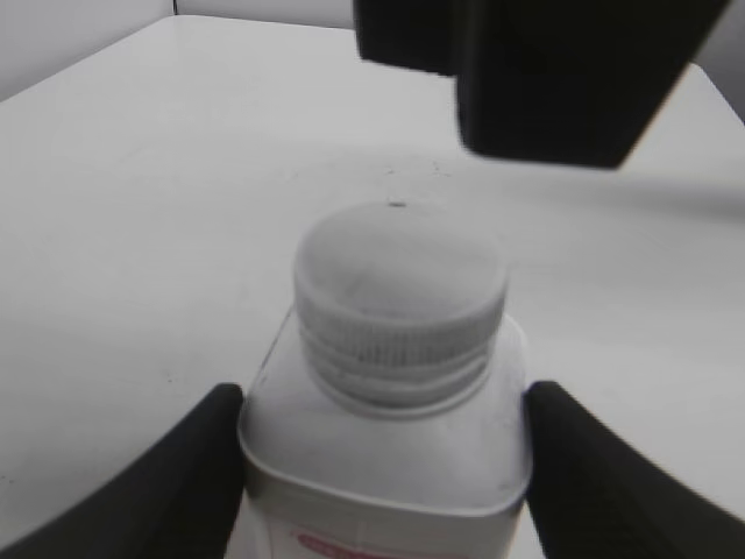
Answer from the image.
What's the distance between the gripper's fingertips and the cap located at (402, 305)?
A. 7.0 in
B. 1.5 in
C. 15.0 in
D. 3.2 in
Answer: B.
